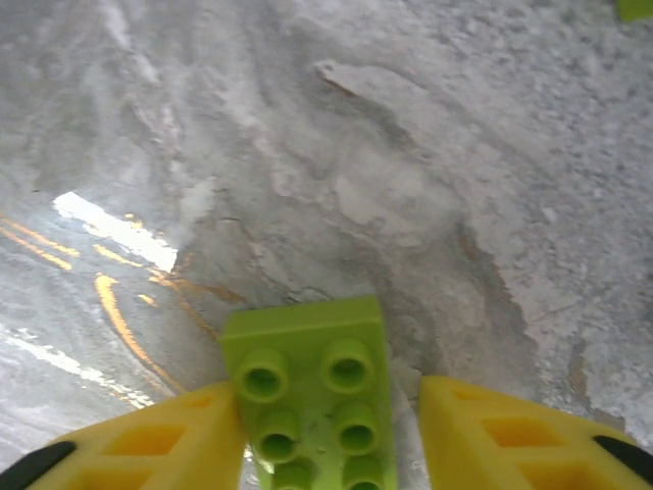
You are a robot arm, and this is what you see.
- Depth to the lime-green lego brick at x=311, y=393, please. Report lengths in meters.
- approx. 0.078 m
- Does the spot at x=139, y=103 sit beyond the 0.03 m mark from the camera?
- yes
- How far do you reckon the lime-green lego brick at x=311, y=393 is from the spot at x=230, y=329 in meters?
- approx. 0.020 m
- Give me the range from the camera to the spot at x=169, y=143. Report lengths in meters.
- approx. 0.072 m
- Not the pixel distance, the real one: how far is the spot at x=529, y=31 from the spot at x=139, y=103 in meters?
- approx. 0.067 m
- Kindly provide the distance between the spot at x=112, y=104 and the spot at x=169, y=143. Report lengths in meters.
- approx. 0.011 m
